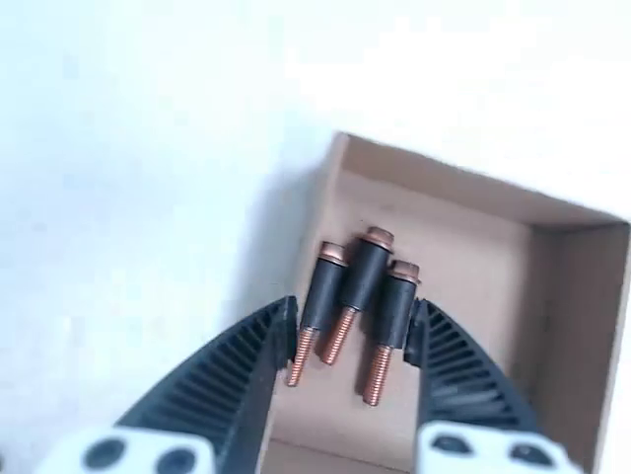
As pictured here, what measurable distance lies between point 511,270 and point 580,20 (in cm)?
15.3

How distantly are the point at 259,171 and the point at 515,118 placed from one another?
147 mm

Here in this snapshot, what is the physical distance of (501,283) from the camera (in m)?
0.24

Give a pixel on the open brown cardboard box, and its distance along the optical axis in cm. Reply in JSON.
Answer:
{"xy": [446, 190], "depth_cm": 22.6}

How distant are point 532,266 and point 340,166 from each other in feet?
0.39

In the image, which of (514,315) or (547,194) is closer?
(547,194)

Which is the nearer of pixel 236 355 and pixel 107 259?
pixel 236 355

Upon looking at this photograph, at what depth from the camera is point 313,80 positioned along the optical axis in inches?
9.48

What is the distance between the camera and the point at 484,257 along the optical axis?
242 mm

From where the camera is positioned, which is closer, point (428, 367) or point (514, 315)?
point (428, 367)

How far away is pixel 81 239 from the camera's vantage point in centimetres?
22.4

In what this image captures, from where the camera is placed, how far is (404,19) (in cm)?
24.8

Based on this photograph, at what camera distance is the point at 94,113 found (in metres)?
0.23

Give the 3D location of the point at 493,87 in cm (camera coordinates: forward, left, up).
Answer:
(25.2, -9.5, 8.5)

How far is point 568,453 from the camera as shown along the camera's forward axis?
208mm

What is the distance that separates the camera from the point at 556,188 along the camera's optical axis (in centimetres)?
25.3

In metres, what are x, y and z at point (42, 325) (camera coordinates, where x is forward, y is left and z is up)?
(0.219, 0.139, -0.043)

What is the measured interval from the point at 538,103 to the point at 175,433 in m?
0.26
